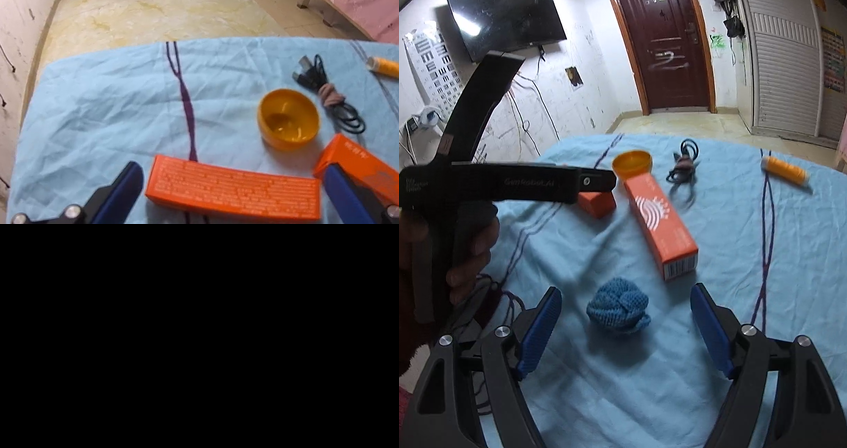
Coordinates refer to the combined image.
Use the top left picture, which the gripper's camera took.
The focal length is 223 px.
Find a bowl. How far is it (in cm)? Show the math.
Location: (288, 119)
Edges: (279, 88), (297, 150)
Size in pixels = √((297 − 279)² + (150 − 88)²) = 65 px
Actual size ≈ 4.2 cm
Distance = focal length × actual size ÷ size in pixels = 223 × 4.2 ÷ 65 = 14.4 cm
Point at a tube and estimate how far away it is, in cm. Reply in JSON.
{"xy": [386, 68], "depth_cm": 20.2}
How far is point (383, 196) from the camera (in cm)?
10.7
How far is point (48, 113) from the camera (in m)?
0.13
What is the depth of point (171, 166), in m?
0.10
